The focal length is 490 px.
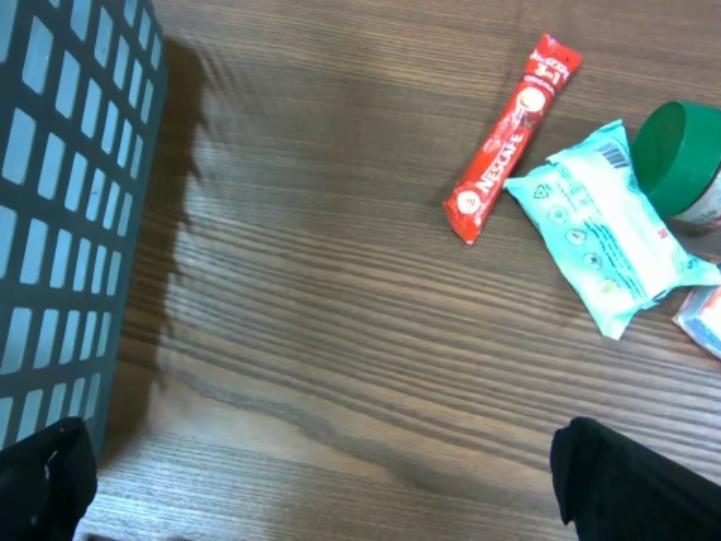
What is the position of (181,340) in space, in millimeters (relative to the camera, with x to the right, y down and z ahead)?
(-124, 48, 328)

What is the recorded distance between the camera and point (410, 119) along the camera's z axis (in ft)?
1.146

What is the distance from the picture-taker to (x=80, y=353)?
246 millimetres

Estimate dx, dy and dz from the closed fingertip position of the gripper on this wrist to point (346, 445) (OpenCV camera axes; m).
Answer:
(-0.003, 0.082, 0.226)

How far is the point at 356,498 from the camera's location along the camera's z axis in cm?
31.8

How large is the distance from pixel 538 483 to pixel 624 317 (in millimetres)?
119

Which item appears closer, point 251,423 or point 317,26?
point 251,423

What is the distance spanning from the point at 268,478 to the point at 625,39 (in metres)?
0.395

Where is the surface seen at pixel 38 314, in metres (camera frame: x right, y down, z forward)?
(-0.138, 0.019, 0.199)

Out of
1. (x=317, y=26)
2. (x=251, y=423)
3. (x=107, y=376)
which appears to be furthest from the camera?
(x=317, y=26)

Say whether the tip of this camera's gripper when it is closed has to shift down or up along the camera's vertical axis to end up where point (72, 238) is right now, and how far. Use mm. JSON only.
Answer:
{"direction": "up", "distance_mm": 49}

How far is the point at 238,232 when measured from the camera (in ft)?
1.108

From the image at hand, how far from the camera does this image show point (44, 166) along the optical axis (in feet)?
0.621

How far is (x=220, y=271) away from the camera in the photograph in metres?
0.334

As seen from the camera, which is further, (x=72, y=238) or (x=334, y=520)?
(x=334, y=520)

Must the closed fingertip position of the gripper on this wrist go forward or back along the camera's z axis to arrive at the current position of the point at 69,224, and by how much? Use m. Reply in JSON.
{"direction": "forward", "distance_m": 0.122}

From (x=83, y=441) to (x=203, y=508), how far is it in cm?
26.2

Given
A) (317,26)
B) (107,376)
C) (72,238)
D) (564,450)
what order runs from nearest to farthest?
(564,450) → (72,238) → (107,376) → (317,26)

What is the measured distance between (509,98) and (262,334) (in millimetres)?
241

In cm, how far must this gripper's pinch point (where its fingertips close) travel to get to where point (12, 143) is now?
16.0

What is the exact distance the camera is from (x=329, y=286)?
0.334m

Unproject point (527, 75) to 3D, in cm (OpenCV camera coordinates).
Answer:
(11.4, -13.3, 34.1)

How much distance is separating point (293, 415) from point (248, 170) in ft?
0.566

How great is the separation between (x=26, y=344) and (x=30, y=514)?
0.145 m

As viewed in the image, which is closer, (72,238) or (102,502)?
(72,238)

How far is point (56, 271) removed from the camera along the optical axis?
20.9 centimetres

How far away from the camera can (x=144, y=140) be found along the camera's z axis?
0.997 ft
